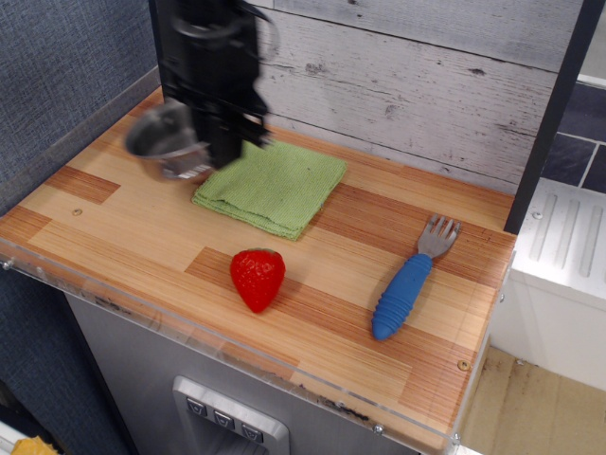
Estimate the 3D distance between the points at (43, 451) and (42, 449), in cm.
0.1
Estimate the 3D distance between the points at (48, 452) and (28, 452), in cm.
0.9
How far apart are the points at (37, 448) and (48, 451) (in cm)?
0.6
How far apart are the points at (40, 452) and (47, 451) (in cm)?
0.3
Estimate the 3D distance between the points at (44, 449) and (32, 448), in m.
0.005
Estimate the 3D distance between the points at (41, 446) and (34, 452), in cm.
0.3
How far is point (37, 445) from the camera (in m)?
0.257
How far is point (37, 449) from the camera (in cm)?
25.6
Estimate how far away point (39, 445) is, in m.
0.257
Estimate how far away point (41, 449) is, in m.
0.256
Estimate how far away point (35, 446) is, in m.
0.257
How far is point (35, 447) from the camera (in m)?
0.256
